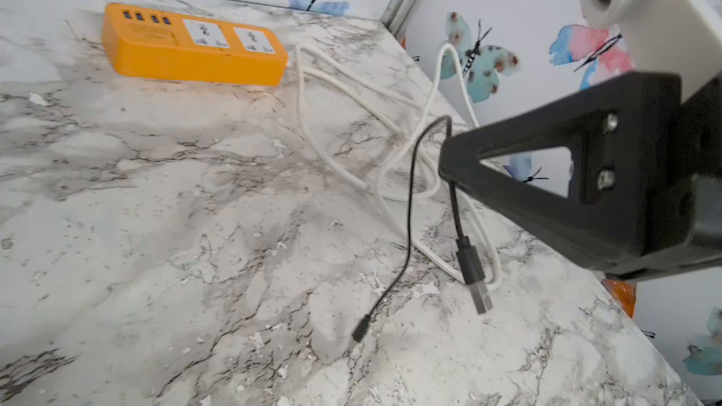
At full length, the orange power strip measures close to 6.3 in.
To fit around the orange power strip, the fingers should spread 2.3 in.
Relative to the camera, the orange power strip sits at a depth of 13.9 in.
